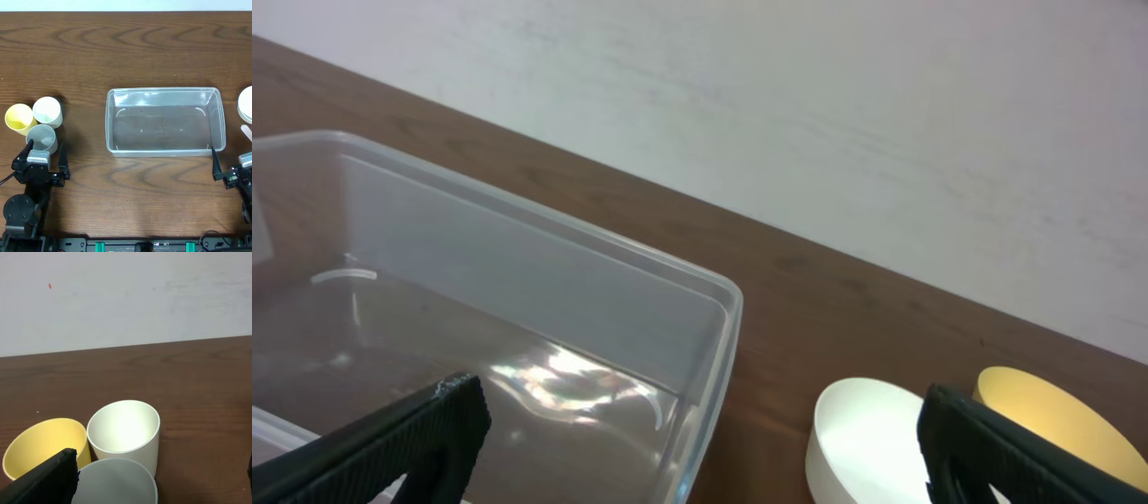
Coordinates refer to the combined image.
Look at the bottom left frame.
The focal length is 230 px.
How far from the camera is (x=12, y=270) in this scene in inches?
20.96

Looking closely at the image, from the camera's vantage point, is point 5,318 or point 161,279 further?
point 5,318

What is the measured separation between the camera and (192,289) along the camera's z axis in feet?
1.734

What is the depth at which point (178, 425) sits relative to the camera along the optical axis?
338 millimetres

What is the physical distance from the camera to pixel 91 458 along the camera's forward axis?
24.4 centimetres

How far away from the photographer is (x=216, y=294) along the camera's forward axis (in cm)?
53.2

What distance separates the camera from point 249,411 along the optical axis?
13.25 inches

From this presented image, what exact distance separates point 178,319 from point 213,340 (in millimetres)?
108

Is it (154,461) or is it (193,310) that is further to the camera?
(193,310)

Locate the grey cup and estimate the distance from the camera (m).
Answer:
[116, 483], 0.218 m

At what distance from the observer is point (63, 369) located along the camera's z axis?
21.44 inches

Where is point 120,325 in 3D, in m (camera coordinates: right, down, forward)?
(-0.013, -0.132, 0.584)

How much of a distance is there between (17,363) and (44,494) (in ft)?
1.948

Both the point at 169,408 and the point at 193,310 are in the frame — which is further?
the point at 193,310

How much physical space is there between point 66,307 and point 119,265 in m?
0.159

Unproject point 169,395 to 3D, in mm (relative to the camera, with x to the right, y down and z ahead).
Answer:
(79, 32, 402)

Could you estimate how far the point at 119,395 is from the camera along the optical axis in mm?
426

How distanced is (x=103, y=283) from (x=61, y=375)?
22.8 cm
